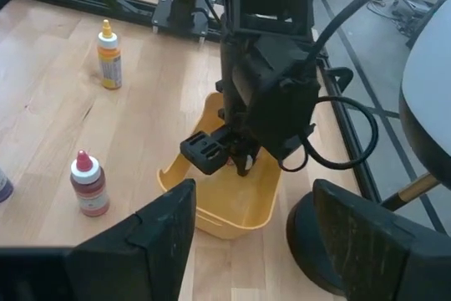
Operator: Can you tell me how I should move the hand, sideways, vertically and forward or back, to get to the yellow bottle located at (108, 44), in millimeters? No need to be exact.
Robot: 190 left / 60 up / 353 forward
Operator: how far left or right do the fingers have to go to be in line with the red bottle located at (88, 178)
I need it in millimeters. No need to be exact.
Robot: 151 left
Operator: What's the z-distance of the yellow tray located at (236, 197) from the camera, in millimeters? No need to be exact.
Robot: 410
Operator: How much up or down, in gripper terms, separates the jaws' aim from the yellow tray located at (236, 197), in millimeters? No need to be exact.
Robot: 158 down
Operator: Along the approach direction, how far must the gripper still advance to reach the red bottle located at (88, 178), in millimeters? No need to be exact.
Robot: 153
